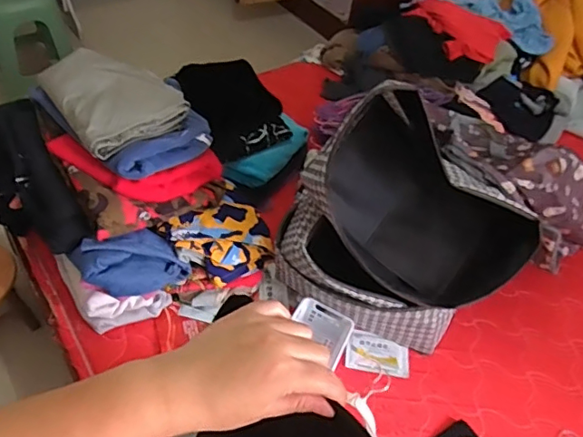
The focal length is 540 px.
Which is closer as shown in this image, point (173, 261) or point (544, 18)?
point (173, 261)

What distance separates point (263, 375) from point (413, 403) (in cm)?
85.9

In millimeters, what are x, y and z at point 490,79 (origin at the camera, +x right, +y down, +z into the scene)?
(605, -426, 1686)

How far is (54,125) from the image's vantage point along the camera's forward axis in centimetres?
116.8

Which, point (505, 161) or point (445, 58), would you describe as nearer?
point (505, 161)

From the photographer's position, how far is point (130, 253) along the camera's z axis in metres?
1.122

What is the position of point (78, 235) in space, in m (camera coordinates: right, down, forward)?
(-0.458, 0.036, 1.120)

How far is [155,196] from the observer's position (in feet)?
3.762

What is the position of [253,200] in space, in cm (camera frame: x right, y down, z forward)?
(-10.5, -4.8, 145.7)

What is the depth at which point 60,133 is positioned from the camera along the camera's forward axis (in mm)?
1164

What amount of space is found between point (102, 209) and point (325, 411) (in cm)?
82.5

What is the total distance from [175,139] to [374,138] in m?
0.427

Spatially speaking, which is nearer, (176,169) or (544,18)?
(176,169)

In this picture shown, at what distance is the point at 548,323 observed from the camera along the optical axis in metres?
1.299

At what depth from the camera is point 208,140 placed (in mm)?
1193

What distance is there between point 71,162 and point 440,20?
3.976 feet

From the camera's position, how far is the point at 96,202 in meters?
1.092

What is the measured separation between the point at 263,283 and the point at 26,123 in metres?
0.666

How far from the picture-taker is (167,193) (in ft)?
3.806

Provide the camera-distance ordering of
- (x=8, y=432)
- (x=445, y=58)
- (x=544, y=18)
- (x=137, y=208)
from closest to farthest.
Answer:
(x=8, y=432), (x=137, y=208), (x=445, y=58), (x=544, y=18)

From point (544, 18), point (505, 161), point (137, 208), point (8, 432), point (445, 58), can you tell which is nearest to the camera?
point (8, 432)

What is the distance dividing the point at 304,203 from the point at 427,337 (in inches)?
15.28

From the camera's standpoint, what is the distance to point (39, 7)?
1945mm
